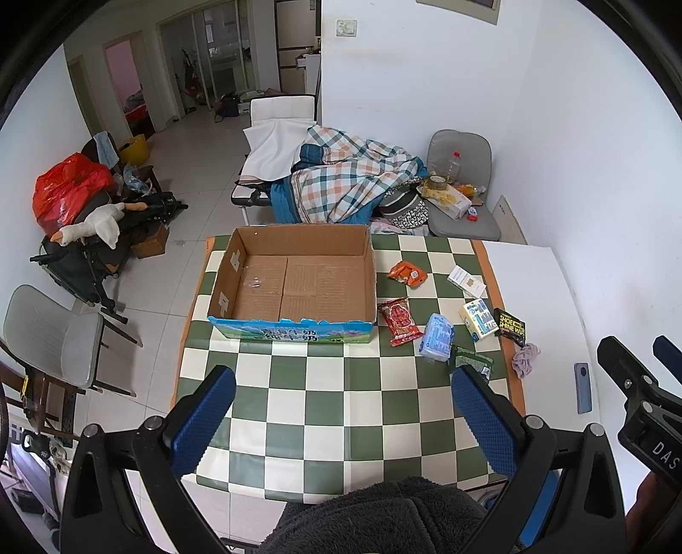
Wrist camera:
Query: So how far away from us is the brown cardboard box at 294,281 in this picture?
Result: 620 millimeters
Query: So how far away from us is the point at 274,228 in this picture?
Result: 583 millimeters
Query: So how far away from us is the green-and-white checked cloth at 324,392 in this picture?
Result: 497 millimeters
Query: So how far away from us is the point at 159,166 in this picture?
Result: 2200 millimeters
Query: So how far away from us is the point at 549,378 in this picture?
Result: 494 millimeters
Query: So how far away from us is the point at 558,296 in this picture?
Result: 620 millimeters
